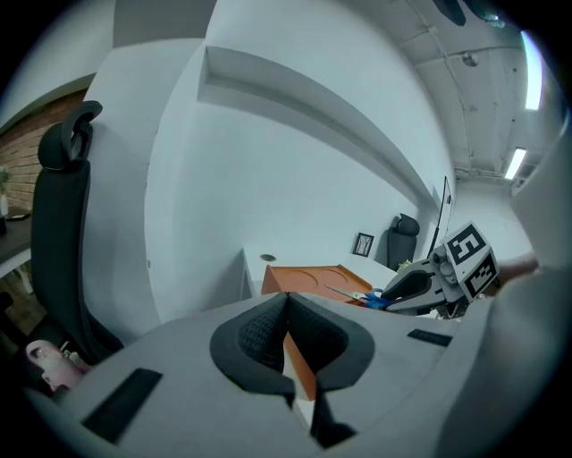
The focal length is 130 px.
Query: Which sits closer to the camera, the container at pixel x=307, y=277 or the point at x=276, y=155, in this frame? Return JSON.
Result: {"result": "container at pixel x=307, y=277"}
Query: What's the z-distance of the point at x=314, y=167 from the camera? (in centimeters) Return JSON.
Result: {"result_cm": 66.1}
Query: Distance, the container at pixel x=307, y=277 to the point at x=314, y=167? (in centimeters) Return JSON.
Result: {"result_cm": 55.5}
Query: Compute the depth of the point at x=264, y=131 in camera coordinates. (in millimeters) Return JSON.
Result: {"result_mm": 525}
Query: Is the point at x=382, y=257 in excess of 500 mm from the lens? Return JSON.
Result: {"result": true}
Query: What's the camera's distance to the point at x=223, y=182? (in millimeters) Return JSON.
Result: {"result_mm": 522}
